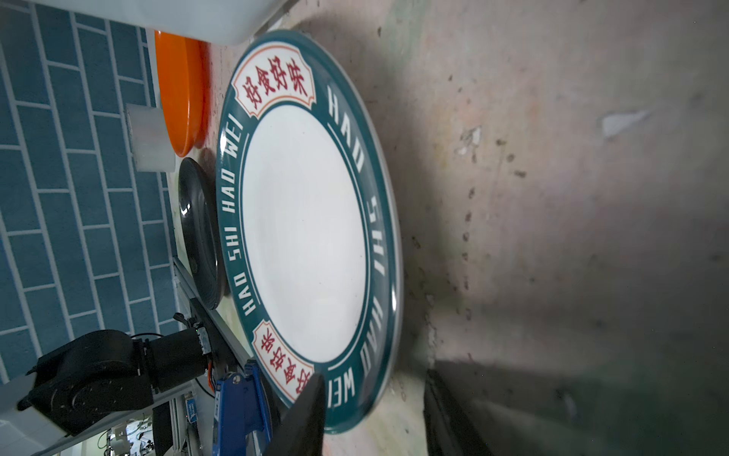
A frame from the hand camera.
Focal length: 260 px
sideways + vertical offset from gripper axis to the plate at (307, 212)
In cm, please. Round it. 3 cm to the left, 4 cm up
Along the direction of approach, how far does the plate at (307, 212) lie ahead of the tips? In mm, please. around 60 mm
